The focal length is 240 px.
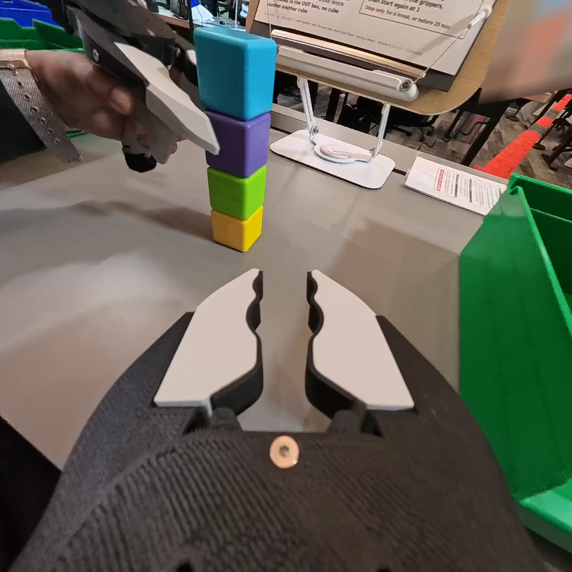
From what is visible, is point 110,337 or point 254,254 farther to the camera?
point 254,254

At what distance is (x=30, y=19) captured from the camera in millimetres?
524

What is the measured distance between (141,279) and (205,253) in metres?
0.067

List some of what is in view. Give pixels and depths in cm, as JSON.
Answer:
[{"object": "document stand", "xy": [334, 161], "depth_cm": 45.1}, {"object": "yellow cube", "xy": [237, 229], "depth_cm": 24.7}, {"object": "green cube", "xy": [236, 192], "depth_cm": 21.5}, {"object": "purple cube", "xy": [244, 144], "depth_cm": 18.5}]

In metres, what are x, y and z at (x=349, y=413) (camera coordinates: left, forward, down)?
(-0.016, 0.061, 0.032)

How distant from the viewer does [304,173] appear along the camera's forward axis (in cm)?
41.8

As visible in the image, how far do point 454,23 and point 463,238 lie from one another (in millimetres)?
250

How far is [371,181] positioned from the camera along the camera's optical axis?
1.387 ft

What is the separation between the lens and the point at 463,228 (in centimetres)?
37.1

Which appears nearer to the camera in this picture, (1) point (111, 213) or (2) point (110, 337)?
(2) point (110, 337)

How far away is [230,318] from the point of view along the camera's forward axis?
0.092 metres

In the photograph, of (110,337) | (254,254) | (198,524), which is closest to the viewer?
(198,524)

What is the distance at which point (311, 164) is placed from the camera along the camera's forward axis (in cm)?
43.3

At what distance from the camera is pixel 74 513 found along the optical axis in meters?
0.045

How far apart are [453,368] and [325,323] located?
0.190 meters

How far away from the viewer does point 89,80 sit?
7.48 inches

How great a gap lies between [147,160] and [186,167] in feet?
0.396

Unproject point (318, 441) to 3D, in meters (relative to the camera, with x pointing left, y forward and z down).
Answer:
(-0.007, 0.052, 0.034)
